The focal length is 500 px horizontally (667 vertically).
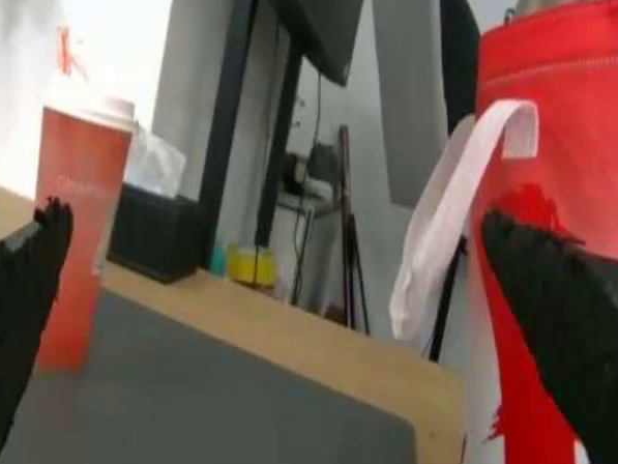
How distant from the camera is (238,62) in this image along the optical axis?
3.315ft

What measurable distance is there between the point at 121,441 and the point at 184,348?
19.2 centimetres

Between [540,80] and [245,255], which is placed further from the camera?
[245,255]

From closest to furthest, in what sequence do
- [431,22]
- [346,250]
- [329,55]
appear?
[329,55]
[431,22]
[346,250]

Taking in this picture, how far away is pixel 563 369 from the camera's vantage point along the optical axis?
10.6 centimetres

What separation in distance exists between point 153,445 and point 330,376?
12.15 inches

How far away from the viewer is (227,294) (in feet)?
2.743

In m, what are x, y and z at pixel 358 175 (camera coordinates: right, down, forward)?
(0.267, -0.242, 2.916)

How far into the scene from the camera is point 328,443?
1.702 ft

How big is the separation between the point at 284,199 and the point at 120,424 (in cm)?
153.9

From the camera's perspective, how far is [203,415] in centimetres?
48.4

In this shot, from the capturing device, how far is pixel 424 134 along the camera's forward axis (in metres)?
1.790

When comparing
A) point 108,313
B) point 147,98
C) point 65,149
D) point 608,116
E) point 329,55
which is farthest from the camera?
point 329,55

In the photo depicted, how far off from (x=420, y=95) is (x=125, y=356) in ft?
4.724

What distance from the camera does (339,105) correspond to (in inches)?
114.73

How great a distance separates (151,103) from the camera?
0.918 metres

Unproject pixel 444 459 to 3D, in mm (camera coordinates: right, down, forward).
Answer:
(145, 186, 577)

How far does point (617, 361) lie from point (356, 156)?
9.342 ft

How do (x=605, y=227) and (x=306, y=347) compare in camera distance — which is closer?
(x=605, y=227)

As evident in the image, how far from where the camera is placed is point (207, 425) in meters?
0.473

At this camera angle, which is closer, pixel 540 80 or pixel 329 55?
pixel 540 80

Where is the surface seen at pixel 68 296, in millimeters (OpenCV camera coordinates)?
(-212, 43, 419)

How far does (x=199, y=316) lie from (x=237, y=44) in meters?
0.477
